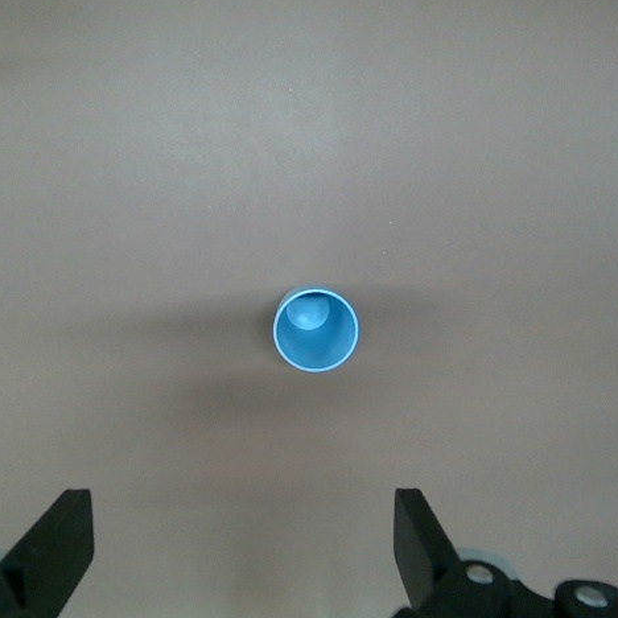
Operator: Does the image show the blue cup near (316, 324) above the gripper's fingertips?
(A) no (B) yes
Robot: B
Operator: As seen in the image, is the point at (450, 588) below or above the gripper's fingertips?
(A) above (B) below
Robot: B
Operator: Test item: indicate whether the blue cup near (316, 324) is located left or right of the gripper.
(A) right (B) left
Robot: A
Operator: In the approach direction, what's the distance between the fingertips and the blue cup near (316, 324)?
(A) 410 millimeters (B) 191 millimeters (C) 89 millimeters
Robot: A
